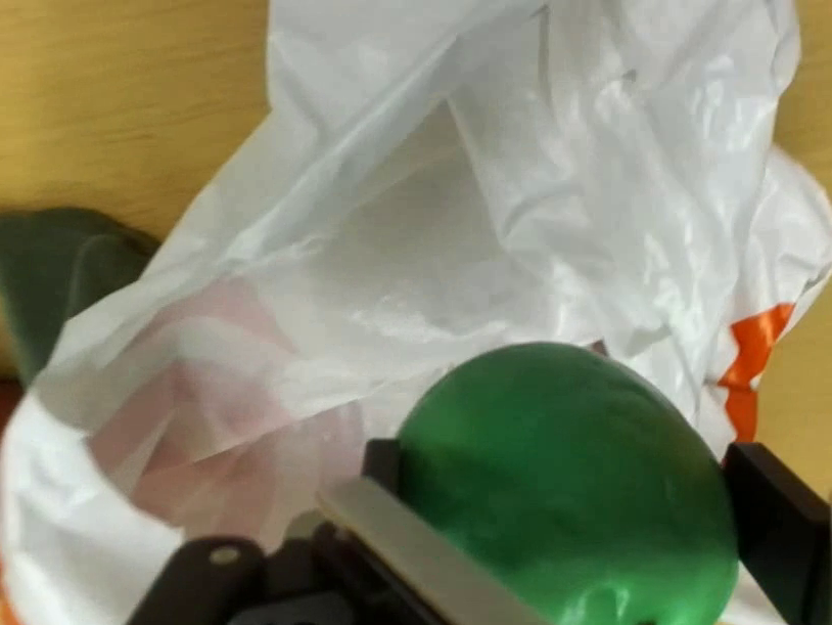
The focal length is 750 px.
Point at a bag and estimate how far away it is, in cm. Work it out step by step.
Position in the image: (511, 180)
Opposite edges: (22, 405), (773, 123)
Span in the image = √((773 − 22)² + (405 − 123)²) = 802 px
Real span ≈ 21.9 cm
Depth = focal length × real span ÷ span in the image = 750 × 21.9 ÷ 802 = 20.5 cm
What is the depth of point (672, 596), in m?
0.13
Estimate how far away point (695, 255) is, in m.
0.23
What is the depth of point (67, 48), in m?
0.26
